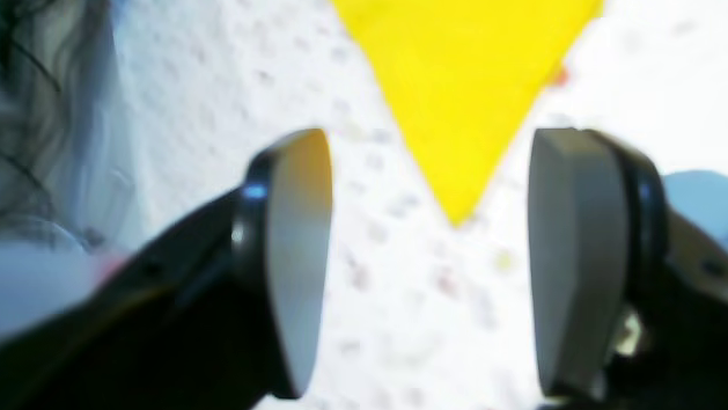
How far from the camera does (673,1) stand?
0.16m

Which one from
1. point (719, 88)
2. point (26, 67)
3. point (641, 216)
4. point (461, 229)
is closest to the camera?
point (641, 216)

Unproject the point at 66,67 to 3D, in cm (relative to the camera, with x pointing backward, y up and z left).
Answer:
(-98.0, 19.8, 42.6)

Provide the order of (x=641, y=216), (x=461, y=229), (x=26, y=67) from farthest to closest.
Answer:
(x=26, y=67), (x=461, y=229), (x=641, y=216)

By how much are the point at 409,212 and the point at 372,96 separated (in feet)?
0.20

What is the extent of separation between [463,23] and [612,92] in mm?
76

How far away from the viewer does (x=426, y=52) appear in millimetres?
257

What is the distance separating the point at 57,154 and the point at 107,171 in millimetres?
350

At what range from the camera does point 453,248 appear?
0.24 m

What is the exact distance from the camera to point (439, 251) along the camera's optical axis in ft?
0.81

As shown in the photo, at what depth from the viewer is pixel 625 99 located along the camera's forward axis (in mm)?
176

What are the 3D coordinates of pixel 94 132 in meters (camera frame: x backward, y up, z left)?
(-0.819, 0.088, 0.324)

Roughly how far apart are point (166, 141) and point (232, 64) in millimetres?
155

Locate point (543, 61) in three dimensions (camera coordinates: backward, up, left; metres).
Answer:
(-0.203, 0.047, -0.060)

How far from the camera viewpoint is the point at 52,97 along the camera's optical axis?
3.589 feet

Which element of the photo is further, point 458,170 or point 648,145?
point 458,170

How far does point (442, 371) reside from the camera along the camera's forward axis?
24.4 centimetres

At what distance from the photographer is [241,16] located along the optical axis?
428 millimetres

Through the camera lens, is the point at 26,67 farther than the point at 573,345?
Yes

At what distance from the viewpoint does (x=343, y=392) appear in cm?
31.2

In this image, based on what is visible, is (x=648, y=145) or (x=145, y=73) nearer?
(x=648, y=145)

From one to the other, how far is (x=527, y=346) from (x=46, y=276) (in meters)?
0.51

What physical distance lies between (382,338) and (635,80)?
0.16 meters
